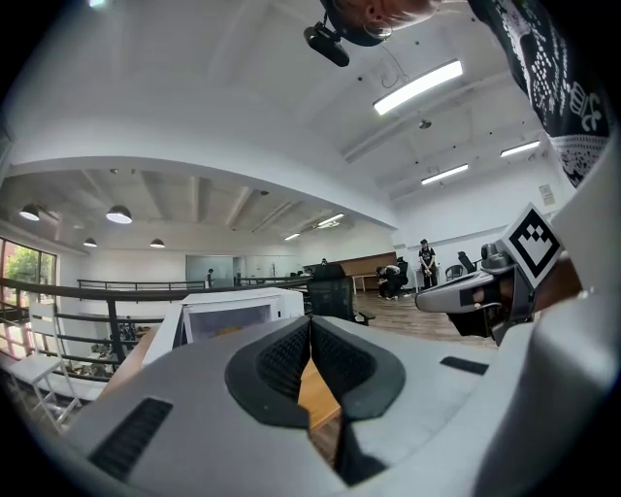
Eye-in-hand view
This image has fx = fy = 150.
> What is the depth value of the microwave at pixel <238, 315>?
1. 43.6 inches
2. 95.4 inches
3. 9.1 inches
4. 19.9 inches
4
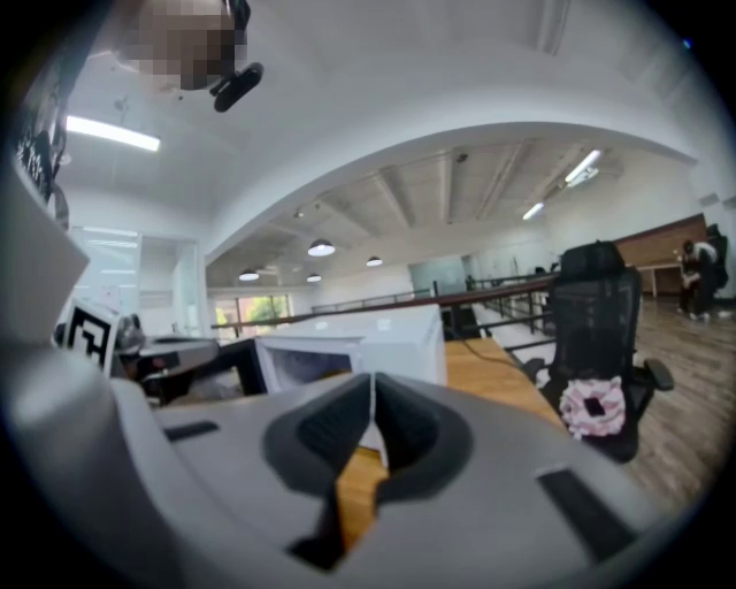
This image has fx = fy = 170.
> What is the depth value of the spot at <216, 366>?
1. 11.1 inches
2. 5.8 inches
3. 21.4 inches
1
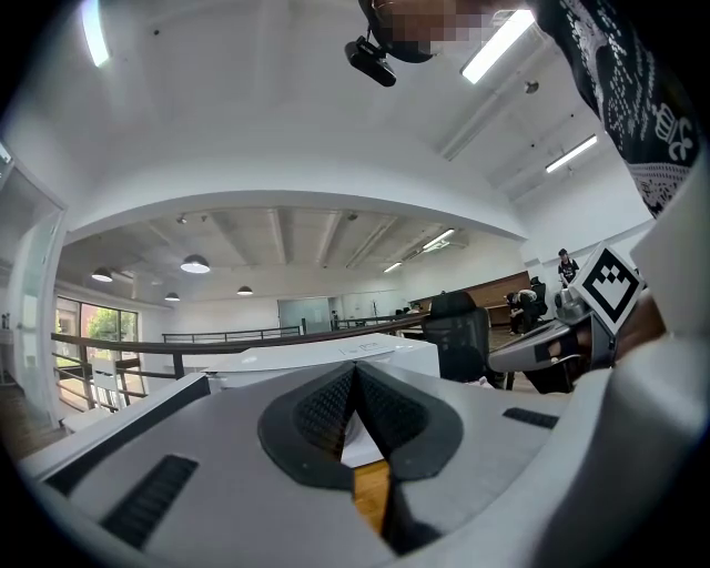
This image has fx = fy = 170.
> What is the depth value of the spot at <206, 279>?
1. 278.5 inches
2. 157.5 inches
2
